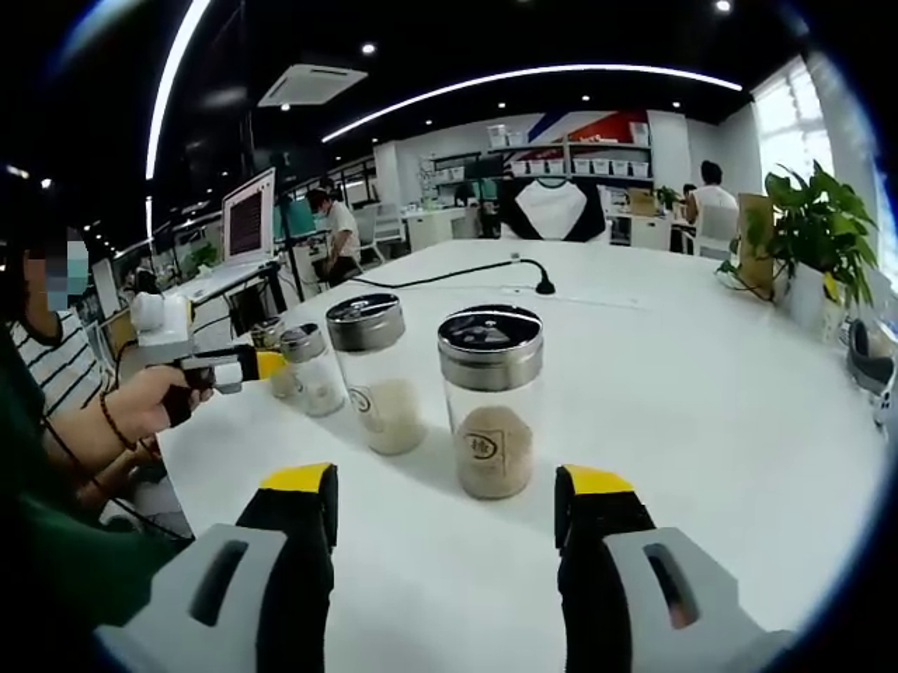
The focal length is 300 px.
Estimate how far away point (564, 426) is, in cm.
22.8
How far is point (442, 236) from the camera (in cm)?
346.3
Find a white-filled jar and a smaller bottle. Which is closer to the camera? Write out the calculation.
White-filled jar: at (366, 325), depth ≈ 18.0 cm
Smaller bottle: at (319, 391), depth ≈ 26.8 cm
Comparison: 18.0 < 26.8
Closer to the camera: white-filled jar
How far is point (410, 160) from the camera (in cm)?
532.5
